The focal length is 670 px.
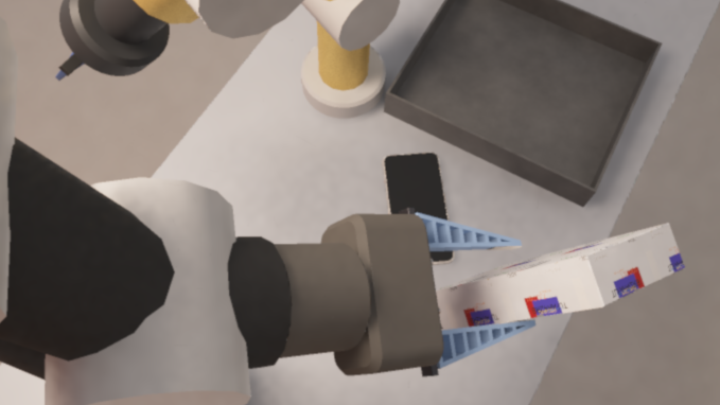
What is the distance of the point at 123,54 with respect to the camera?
49.0cm

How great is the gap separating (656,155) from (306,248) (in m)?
1.807

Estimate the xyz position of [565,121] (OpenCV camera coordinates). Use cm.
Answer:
(28.2, -11.1, 92.6)

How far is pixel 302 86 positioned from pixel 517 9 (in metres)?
0.348

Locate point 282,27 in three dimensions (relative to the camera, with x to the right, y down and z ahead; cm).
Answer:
(-11.3, -25.6, 98.1)

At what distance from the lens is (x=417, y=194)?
2.845ft

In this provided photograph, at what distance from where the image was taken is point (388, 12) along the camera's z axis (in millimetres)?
775

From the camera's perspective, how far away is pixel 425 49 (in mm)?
969

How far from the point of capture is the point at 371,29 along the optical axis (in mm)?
780

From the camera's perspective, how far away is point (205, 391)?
0.326 m

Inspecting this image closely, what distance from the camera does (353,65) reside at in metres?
0.850

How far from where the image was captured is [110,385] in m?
0.311

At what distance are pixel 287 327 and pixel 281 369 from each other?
417 mm

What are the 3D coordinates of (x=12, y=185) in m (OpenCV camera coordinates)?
(-0.133, -0.007, 0.255)

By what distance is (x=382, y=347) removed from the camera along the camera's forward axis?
42.0cm
